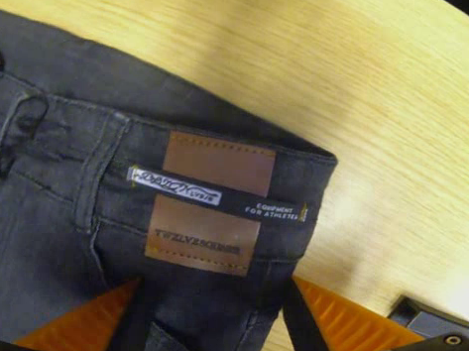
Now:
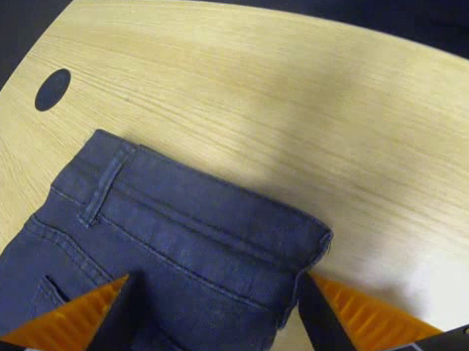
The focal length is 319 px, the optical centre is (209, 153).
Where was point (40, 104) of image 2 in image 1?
out of view
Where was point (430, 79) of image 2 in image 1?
out of view
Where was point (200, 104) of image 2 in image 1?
out of view
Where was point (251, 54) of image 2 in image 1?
out of view
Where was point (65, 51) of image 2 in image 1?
out of view
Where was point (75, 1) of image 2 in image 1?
out of view
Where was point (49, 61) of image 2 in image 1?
out of view
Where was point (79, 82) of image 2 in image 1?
out of view
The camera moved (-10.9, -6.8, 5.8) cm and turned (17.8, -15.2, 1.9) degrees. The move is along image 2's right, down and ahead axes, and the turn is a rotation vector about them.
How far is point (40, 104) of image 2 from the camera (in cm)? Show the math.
In image 1: out of view, so can't triangulate
Depth ~ 33.6 cm
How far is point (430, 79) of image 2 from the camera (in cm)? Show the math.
In image 1: out of view, so can't triangulate
Depth ~ 16.9 cm
